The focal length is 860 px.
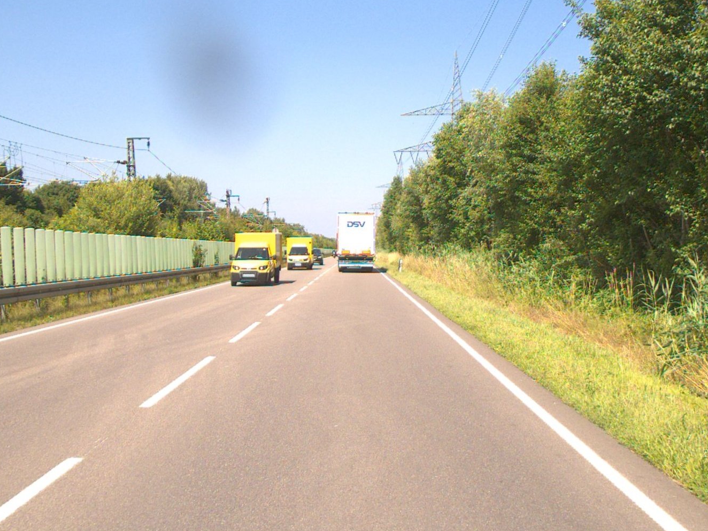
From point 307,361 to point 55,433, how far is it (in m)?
5.05

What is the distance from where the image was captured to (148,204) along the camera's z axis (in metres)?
40.7

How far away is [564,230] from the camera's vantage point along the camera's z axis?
29.7 m

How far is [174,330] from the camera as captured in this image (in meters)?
16.6

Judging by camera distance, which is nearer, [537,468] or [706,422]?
[537,468]

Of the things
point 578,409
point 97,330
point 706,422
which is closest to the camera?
point 706,422

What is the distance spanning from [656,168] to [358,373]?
33.0ft

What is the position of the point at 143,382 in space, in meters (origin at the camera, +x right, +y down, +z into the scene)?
(-2.43, 1.29, 10.03)

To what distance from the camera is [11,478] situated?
19.2 ft

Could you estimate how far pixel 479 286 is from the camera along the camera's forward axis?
2798 cm

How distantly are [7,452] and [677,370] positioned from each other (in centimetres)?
817

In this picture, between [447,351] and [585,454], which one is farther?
[447,351]

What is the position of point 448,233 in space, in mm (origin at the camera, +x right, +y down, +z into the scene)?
(6174, -1965, 56037)

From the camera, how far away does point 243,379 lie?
10416mm

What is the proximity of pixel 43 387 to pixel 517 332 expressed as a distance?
8.08 meters

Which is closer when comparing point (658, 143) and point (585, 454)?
point (585, 454)

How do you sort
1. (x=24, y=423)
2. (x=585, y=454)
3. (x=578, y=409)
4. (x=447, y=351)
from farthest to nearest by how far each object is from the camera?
(x=447, y=351) > (x=578, y=409) > (x=24, y=423) > (x=585, y=454)

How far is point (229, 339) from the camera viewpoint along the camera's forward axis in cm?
1478

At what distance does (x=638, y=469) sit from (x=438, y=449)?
1.50m

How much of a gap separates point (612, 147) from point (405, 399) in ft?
45.8

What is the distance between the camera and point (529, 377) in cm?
1050

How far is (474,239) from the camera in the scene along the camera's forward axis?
47966 mm

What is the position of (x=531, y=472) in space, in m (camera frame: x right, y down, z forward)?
(1.23, 1.37, 5.99)
